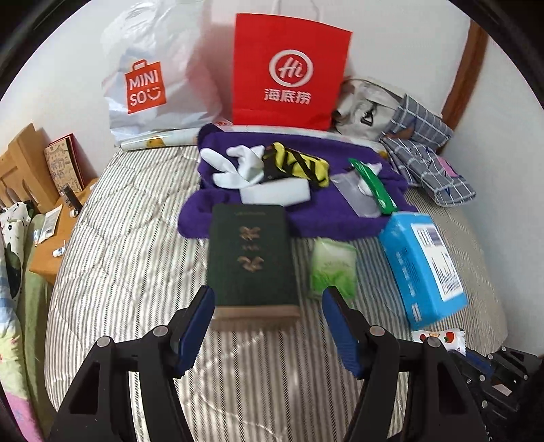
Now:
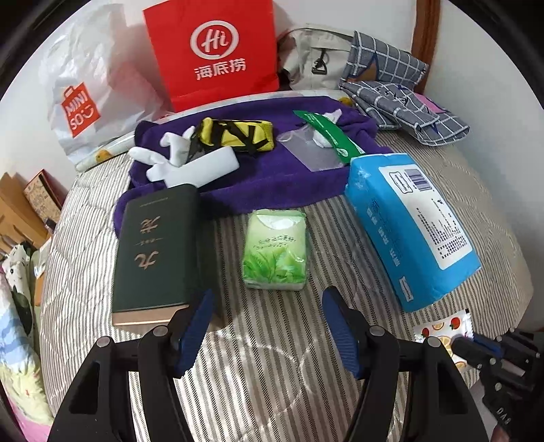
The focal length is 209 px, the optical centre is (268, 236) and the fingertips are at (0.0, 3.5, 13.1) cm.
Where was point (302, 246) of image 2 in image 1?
[354, 272]
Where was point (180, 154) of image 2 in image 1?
[249, 169]
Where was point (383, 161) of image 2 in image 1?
[413, 219]
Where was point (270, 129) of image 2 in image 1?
[327, 168]
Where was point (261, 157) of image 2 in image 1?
[317, 191]
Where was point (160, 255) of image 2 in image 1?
[265, 262]
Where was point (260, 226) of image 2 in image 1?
[325, 251]
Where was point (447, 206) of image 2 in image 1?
[450, 259]
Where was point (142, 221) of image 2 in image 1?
[240, 228]
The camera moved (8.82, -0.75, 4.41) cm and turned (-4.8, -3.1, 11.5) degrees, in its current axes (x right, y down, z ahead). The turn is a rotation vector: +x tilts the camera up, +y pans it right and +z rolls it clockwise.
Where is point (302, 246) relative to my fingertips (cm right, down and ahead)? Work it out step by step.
Match in image 1: (354, 272)
Lens distortion: too large to triangulate
Depth by eye ≈ 18.4 cm
Right of the camera = (x - centre x) × depth / focal length = (302 - 268) × 18.4 / 209 = 3.0 cm
Down from the camera = (y - centre y) × depth / focal length = (246 - 236) × 18.4 / 209 = 0.9 cm
Offset = (right, down, depth) - fingertips = (3.0, 0.9, 18.4) - (0.0, 3.5, 13.1) = (3.0, -2.6, 5.3) cm
If I closed now, would that point be between the fingertips? no
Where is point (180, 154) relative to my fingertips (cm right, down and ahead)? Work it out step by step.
Match in image 1: (249, 169)
Lens distortion: too large to triangulate
Depth by eye ≈ 24.8 cm
Right of the camera ≈ -11.9 cm
Down from the camera ≈ -11.0 cm
Offset = (right, down, depth) - fingertips = (-11.9, -11.0, 24.8) - (0.0, 3.5, 13.1) = (-11.9, -14.5, 11.7) cm
If I closed now, would that point be between the fingertips? no
